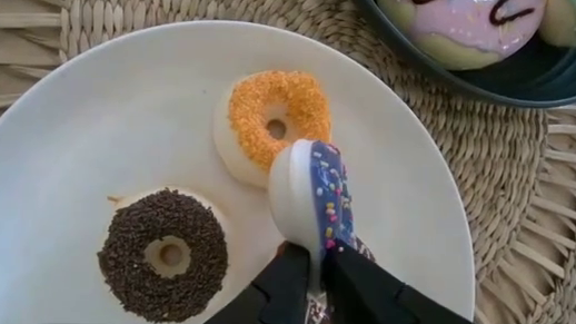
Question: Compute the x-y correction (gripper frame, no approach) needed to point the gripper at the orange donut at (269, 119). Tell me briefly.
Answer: Shift 10 mm to the left and 34 mm up.

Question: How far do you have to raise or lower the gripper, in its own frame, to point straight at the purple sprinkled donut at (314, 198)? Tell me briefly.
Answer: Nudge it 21 mm up.

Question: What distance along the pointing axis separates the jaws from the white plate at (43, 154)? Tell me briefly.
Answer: 24 mm.

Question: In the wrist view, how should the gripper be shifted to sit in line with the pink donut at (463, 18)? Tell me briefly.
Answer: Move 71 mm to the right and 72 mm up.

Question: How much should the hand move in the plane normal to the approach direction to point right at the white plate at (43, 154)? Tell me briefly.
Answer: It's 89 mm to the left and 25 mm up.

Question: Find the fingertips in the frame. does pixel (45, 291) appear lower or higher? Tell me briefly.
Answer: Pixel (45, 291) is lower in the frame.

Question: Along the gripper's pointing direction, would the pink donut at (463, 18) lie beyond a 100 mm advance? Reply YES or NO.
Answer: NO

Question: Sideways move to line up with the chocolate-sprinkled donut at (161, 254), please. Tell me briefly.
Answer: About 47 mm to the left, I think.

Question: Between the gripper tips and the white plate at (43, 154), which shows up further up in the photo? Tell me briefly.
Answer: In the photo, the white plate at (43, 154) appears further up.

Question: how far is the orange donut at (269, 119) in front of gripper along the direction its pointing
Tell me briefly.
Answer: Roughly 43 mm.

